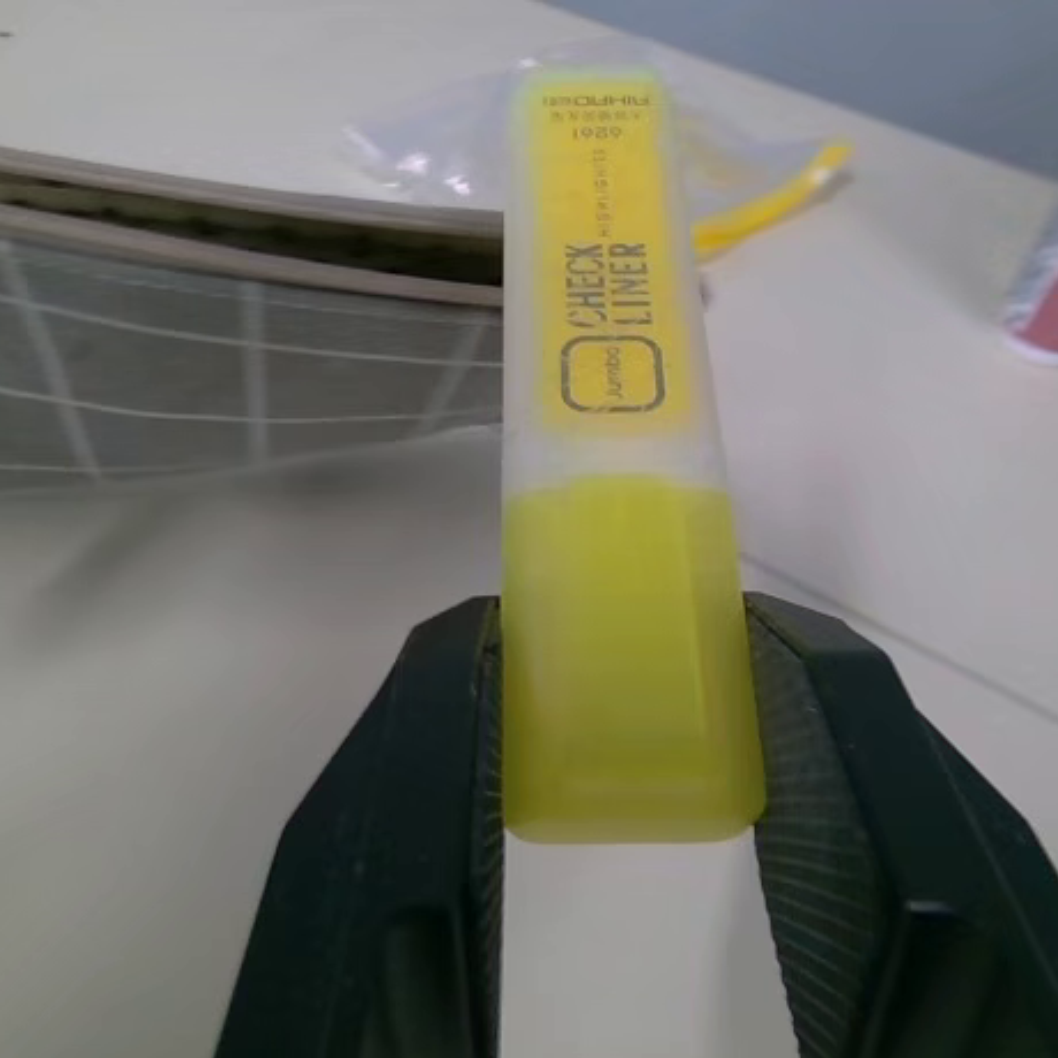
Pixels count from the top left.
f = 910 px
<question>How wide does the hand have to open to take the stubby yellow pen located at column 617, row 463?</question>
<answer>Around 0.025 metres across.</answer>
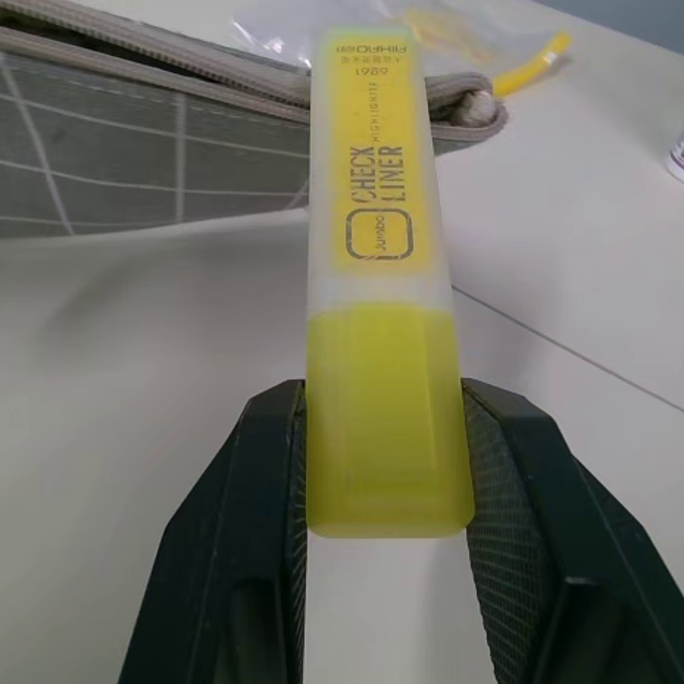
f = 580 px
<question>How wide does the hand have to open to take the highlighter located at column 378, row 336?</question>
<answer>Around 0.025 metres across.</answer>
